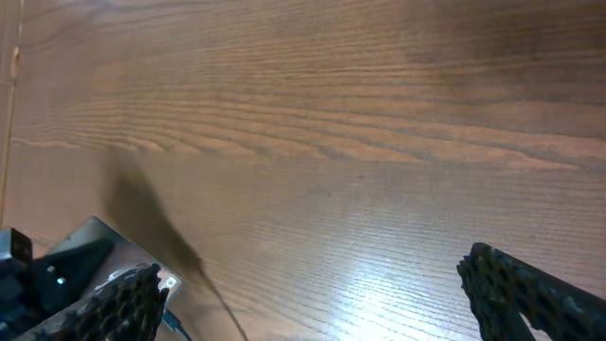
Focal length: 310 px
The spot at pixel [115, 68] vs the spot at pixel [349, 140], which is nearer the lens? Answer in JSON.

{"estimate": "spot at pixel [349, 140]"}

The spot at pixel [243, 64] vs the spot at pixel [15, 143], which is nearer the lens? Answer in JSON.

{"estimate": "spot at pixel [243, 64]"}

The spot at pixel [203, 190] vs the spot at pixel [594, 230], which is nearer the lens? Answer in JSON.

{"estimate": "spot at pixel [594, 230]"}

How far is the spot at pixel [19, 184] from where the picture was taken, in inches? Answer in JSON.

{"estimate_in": 24.9}

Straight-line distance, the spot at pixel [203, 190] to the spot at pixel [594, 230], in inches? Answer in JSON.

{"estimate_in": 14.9}

